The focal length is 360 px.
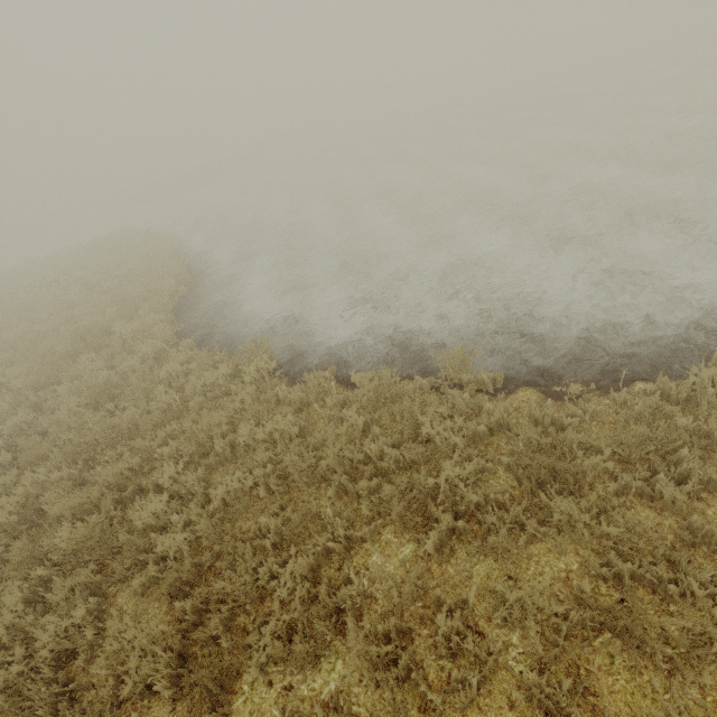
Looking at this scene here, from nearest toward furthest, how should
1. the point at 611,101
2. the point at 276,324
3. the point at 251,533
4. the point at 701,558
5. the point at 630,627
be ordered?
the point at 630,627
the point at 701,558
the point at 251,533
the point at 276,324
the point at 611,101

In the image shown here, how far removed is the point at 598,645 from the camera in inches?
117

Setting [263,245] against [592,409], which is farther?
[263,245]

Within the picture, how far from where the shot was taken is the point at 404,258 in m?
10.5

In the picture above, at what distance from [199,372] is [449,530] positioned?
568cm

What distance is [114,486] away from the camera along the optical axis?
5.71 meters

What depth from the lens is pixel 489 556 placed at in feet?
12.0

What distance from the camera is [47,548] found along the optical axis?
196 inches

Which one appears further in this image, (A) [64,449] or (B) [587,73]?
(B) [587,73]

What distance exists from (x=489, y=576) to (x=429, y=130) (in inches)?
1307

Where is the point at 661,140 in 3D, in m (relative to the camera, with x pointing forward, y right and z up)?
(12.38, 10.47, 7.53)

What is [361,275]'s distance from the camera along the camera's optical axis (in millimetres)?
10320

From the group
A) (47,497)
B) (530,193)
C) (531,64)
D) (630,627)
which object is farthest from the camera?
(531,64)

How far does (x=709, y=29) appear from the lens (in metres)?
28.8

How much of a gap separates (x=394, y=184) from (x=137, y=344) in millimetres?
14077

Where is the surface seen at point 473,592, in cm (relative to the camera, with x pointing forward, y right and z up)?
(324, 104, -211)

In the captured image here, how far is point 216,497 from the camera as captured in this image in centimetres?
455

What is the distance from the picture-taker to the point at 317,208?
58.6ft

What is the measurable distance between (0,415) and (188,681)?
28.4 ft

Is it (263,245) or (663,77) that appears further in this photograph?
(663,77)

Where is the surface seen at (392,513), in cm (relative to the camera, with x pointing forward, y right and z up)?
(393, 37, -170)
